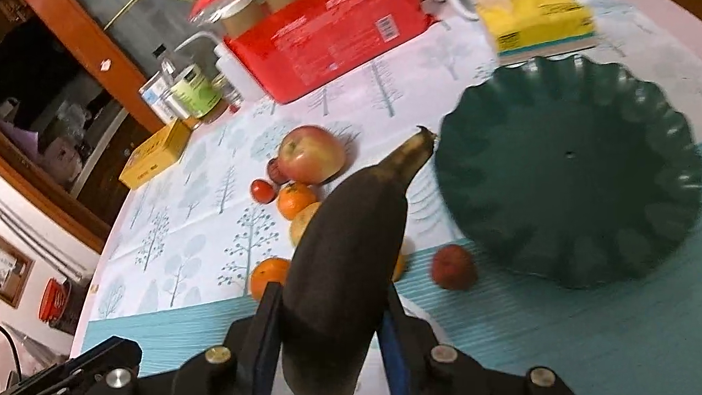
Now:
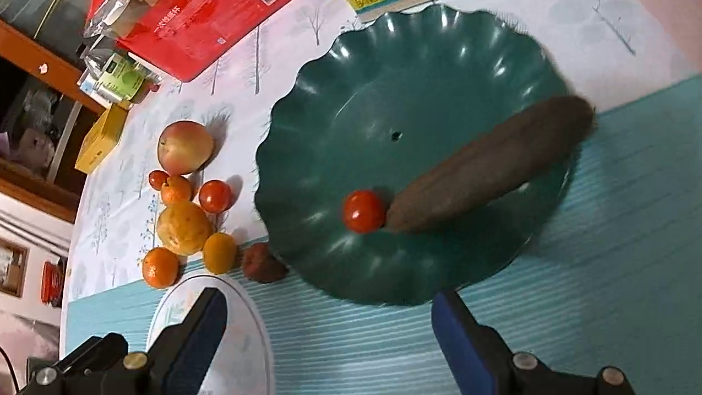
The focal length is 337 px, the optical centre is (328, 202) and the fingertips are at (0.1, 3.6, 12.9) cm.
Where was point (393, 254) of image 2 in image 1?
[583, 256]
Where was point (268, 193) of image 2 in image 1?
[454, 197]
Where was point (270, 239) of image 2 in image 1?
[469, 242]
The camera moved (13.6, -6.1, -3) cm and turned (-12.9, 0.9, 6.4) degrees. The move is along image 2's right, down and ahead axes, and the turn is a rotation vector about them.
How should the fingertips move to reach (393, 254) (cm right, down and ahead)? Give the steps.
Match in image 1: (583, 256)
Lens distortion: too large to triangulate
Depth ≈ 20.6 cm
Right of the camera = (x − centre x) × depth / focal length = (393 − 328) × 20.6 / 337 = 4.0 cm
Down from the camera = (y − centre y) × depth / focal length = (254 − 202) × 20.6 / 337 = 3.2 cm
From the fingertips = (right, down, depth) − fingertips = (4.0, 3.2, 20.6) − (0.1, 3.6, 12.9) = (3.9, -0.4, 7.7) cm
Is that point where the fingertips would close? no
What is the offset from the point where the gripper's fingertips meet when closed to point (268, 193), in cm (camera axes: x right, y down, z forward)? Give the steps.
Match in image 1: (454, 197)
Lens distortion: small
Corrected for the turn = (454, 197) rotated by (12.9, -0.9, -6.4) degrees = (446, 106)
Parallax in x = 446 − 268 = 178 px
Pixels from centre = 446 − 328 = 118 px
Depth = (focal length × move right − pixels from centre × move ahead) / parallax = (337 × 13.6 − 118 × (-3)) / 178 = (4583.2 − (-354)) / 178 = 4937.2 / 178 = 27.7 cm
Right of the camera = (x − centre x) × depth / focal length = (268 − 328) × 27.7 / 337 = -4.9 cm
Down from the camera = (y − centre y) × depth / focal length = (193 − 202) × 27.7 / 337 = -0.7 cm
From the fingertips = (right, down, depth) − fingertips = (-4.9, -0.7, 27.7) − (0.1, 3.6, 12.9) = (-5.0, -4.3, 14.8) cm
Is that point where the fingertips would close? no
